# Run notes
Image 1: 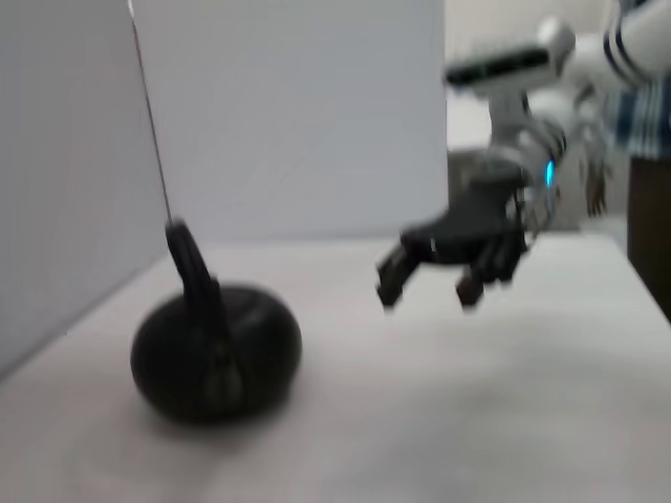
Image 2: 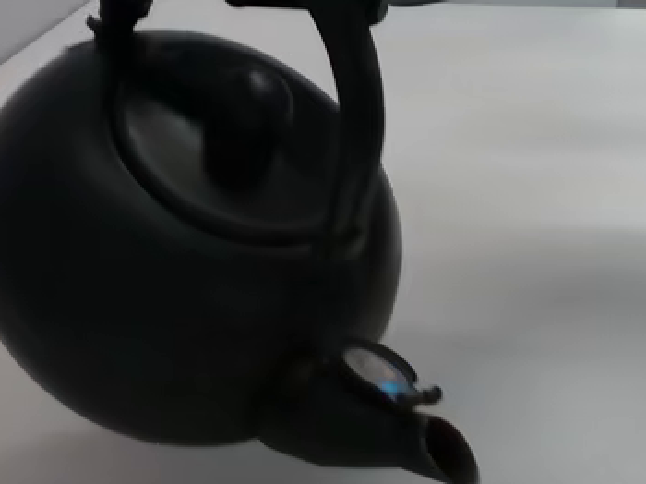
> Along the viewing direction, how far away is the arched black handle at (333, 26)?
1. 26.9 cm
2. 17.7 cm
1
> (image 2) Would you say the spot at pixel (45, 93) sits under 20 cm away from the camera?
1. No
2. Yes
1
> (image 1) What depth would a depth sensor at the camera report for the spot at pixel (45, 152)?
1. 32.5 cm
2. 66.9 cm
2
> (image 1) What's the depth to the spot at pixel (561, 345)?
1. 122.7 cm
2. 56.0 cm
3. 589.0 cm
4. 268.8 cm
2
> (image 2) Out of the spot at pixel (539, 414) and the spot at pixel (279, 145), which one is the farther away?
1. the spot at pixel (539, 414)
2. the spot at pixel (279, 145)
1
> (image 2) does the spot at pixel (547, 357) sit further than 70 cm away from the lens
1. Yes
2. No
2
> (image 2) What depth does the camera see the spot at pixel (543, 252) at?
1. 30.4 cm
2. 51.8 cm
2
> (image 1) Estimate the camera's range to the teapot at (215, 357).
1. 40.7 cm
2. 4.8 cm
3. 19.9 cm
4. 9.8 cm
1
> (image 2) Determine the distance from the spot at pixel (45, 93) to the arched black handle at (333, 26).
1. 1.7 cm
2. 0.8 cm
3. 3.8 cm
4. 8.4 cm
4
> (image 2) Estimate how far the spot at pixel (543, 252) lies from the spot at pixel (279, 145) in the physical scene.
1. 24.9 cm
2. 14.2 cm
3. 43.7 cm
1
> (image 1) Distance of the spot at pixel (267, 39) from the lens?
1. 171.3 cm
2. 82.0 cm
2
